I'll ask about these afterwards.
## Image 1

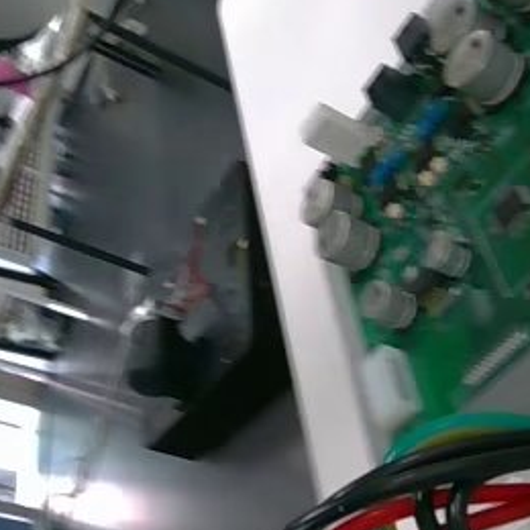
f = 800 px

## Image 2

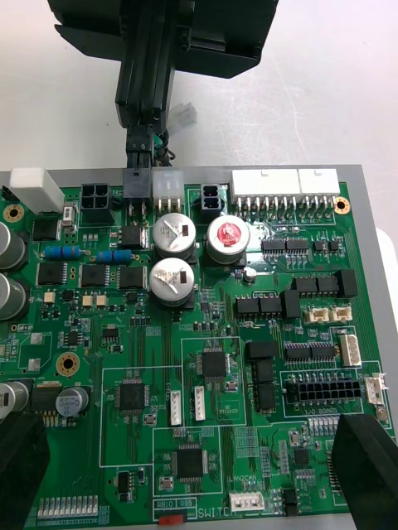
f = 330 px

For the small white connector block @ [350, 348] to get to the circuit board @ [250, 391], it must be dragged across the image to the left.
